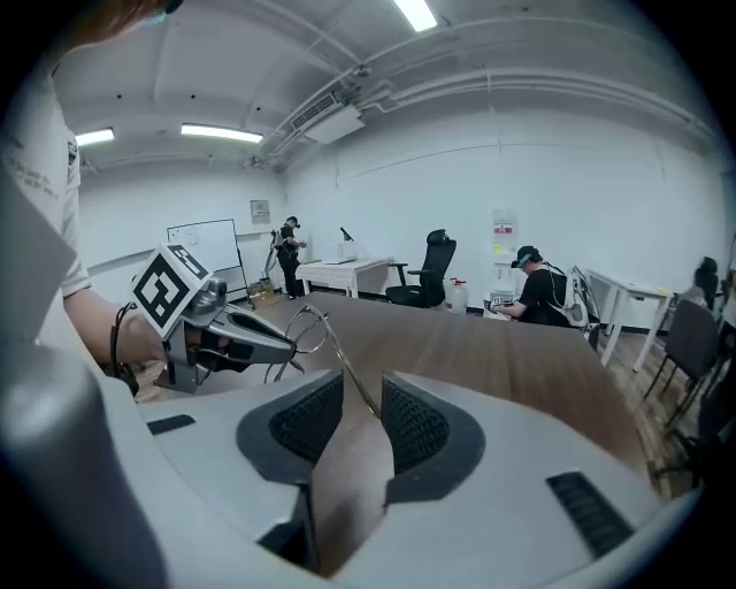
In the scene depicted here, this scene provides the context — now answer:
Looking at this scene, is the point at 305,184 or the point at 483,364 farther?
the point at 305,184

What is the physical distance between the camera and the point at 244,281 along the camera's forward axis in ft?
10.986

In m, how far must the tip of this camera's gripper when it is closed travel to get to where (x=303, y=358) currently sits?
0.371

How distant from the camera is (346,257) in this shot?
89.08 inches

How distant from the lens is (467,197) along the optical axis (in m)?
1.792

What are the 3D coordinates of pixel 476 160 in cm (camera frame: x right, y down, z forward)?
(137.1, -153.9, 159.8)

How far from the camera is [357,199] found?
273.8cm

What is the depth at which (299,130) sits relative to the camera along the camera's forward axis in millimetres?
2150

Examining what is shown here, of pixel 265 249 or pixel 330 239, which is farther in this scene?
pixel 265 249

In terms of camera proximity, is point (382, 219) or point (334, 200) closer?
point (382, 219)

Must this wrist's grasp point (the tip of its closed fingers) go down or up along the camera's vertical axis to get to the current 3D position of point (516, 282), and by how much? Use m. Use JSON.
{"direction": "up", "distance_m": 0.115}

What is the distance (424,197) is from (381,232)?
0.830 metres

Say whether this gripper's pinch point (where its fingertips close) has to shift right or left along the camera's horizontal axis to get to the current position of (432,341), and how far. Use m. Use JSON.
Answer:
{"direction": "right", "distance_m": 0.197}

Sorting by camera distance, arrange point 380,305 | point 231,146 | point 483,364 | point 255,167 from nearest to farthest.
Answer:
point 483,364, point 380,305, point 231,146, point 255,167

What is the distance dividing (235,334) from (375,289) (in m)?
2.687

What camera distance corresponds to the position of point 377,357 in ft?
1.335

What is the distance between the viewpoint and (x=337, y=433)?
22.9 cm

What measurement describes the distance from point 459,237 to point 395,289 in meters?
1.054

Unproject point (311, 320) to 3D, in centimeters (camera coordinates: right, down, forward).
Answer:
(-19.7, 12.3, 64.3)

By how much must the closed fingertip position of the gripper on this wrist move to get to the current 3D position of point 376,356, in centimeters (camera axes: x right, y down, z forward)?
(4.1, 11.4, 30.6)

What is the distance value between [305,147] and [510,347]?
438.6 cm

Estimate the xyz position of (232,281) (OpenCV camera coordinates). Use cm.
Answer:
(-274.0, -14.5, 318.7)

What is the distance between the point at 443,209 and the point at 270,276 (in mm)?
3734

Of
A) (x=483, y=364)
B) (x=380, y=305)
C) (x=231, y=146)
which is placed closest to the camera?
(x=483, y=364)

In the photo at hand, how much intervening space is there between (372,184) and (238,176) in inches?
120.88

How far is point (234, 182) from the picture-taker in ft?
9.713

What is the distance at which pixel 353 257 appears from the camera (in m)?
2.414
